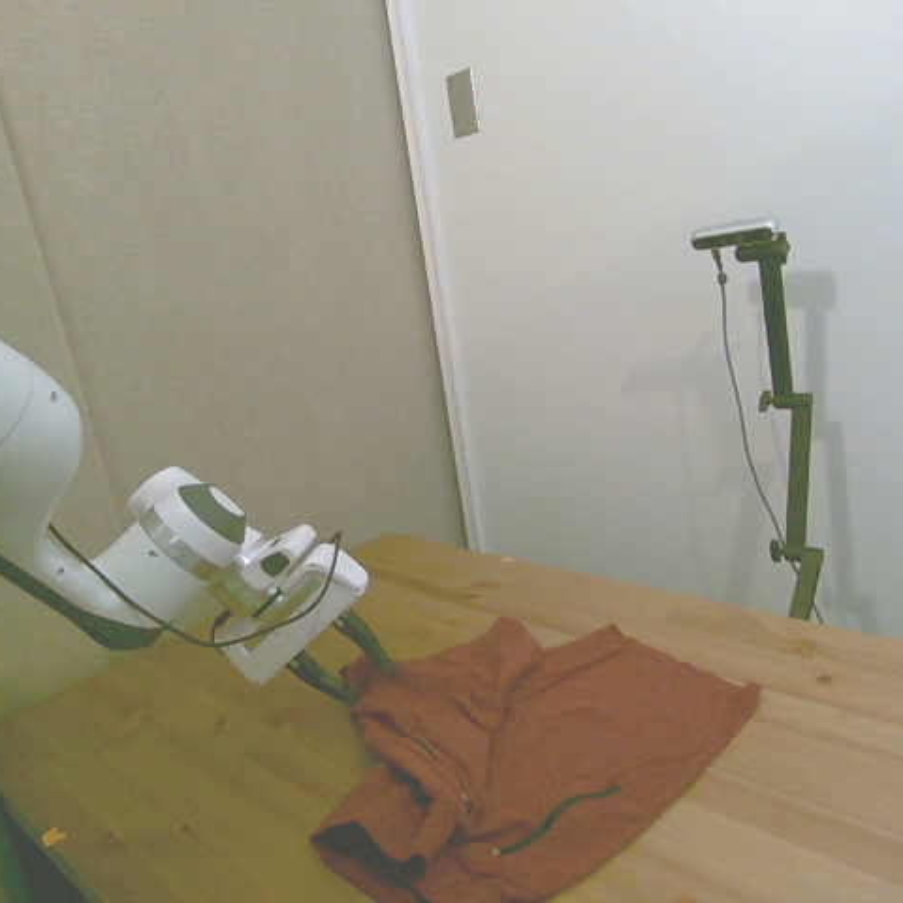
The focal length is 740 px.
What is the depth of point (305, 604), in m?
0.840
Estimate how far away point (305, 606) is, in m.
0.840
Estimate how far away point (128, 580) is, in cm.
70.5
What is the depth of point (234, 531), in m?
0.746
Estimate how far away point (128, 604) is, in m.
0.704
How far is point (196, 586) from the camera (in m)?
0.739
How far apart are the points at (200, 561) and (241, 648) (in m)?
0.191
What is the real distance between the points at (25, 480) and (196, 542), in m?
0.194
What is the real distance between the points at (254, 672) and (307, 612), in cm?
11.2
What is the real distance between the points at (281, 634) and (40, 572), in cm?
29.0
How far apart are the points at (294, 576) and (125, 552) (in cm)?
17.6
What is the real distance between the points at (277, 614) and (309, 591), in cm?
5.3
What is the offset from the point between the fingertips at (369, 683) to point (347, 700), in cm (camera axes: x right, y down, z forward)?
-2.7, 2.1, 0.1
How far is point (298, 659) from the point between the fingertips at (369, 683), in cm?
9.0
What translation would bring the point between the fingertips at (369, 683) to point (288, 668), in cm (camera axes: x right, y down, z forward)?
-9.5, -2.0, -0.6
